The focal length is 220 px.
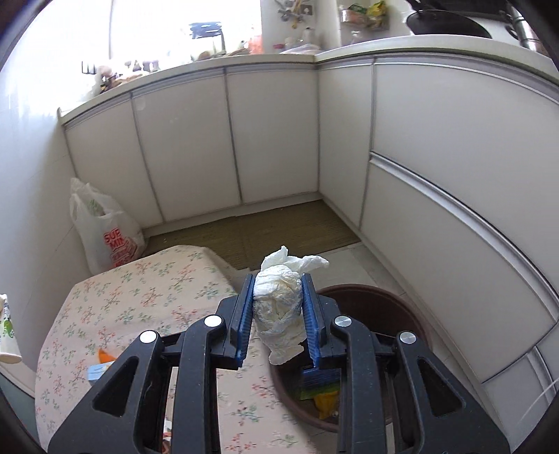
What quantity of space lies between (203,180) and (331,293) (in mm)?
778

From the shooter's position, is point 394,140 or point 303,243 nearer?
point 394,140

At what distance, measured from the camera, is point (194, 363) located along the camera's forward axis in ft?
0.18

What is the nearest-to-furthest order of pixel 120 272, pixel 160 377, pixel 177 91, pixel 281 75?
pixel 160 377, pixel 120 272, pixel 177 91, pixel 281 75

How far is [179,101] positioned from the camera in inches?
27.23

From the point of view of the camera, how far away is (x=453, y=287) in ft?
1.30

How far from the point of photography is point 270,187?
104.3 cm

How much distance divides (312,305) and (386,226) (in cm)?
65.1

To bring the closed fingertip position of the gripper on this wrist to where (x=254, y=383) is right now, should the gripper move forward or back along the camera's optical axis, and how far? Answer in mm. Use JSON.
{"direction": "forward", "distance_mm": 129}

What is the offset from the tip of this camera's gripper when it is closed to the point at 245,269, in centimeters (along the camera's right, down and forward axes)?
(-13.3, 12.4, 68.3)

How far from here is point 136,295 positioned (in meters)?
0.40

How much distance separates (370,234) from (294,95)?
0.66m

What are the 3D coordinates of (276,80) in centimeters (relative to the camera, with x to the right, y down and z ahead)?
(-1.5, -62.1, 75.8)

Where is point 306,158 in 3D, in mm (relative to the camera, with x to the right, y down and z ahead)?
(126, -336, 1005)

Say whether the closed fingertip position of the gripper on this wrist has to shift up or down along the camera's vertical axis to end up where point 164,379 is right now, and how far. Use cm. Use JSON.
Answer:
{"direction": "down", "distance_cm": 1.8}

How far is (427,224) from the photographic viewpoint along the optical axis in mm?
469

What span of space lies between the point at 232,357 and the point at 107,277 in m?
0.60

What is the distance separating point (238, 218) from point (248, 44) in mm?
1161

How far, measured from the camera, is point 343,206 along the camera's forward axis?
2.985 ft

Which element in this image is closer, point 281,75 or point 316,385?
point 316,385

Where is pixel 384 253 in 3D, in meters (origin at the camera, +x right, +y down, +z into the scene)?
(0.363, 0.090, 0.689)

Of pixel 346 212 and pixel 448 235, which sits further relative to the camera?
pixel 346 212

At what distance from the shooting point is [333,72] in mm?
667

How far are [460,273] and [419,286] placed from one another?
17.2cm

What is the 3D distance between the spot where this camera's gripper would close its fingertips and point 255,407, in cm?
24.1

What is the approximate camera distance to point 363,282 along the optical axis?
722 millimetres

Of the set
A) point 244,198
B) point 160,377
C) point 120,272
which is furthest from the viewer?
point 244,198
